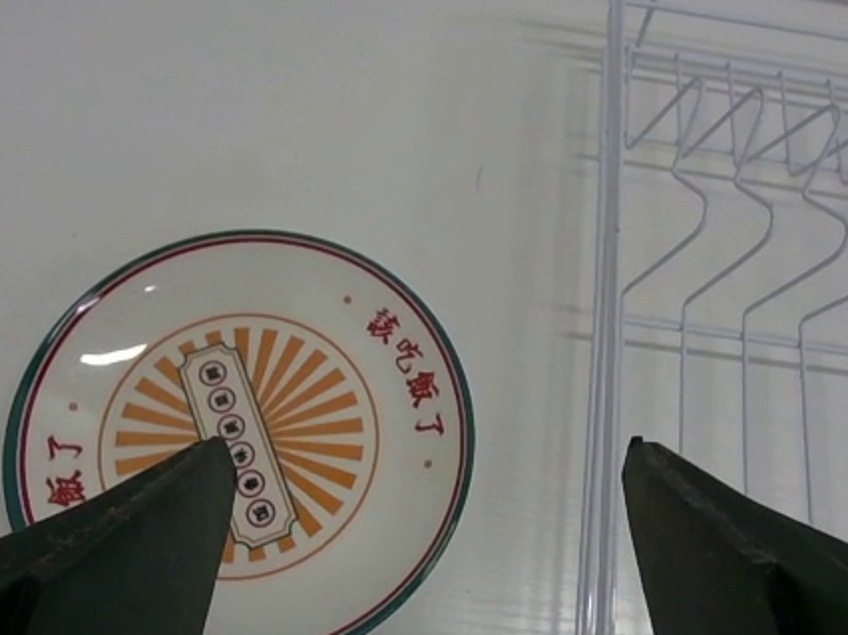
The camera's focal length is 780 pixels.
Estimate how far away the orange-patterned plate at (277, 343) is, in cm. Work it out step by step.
True size ≈ 20.3 cm
Opposite edges: (77, 301), (425, 576)
Size in the image = √((425 − 77)² + (576 − 301)²) = 444 px
Depth = focal length × true size ÷ size in the image = 780 × 20.3 ÷ 444 = 35.7 cm
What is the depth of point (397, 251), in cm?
40.6
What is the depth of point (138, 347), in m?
0.363
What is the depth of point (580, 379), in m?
0.391
